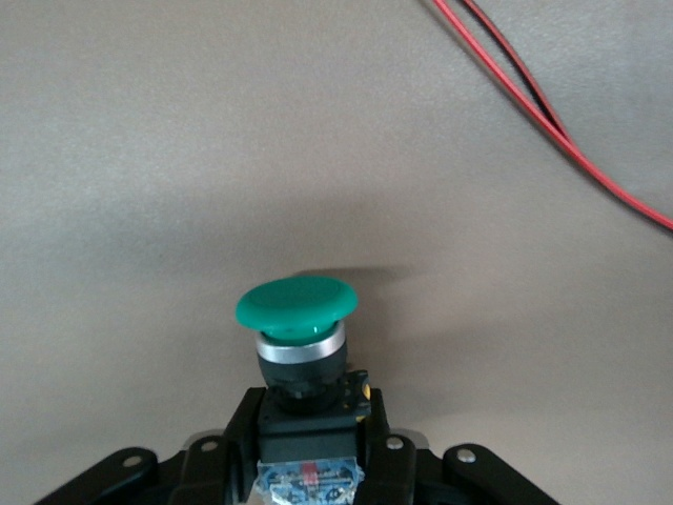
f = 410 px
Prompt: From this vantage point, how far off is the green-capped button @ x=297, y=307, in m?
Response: 0.126 m

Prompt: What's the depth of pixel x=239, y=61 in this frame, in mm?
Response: 133 mm

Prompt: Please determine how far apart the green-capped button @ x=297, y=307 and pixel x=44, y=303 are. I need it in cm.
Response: 10.9 cm

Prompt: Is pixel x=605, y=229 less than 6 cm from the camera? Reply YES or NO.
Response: NO

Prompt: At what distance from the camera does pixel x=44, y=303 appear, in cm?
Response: 16.0 cm

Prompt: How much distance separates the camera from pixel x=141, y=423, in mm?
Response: 171 mm

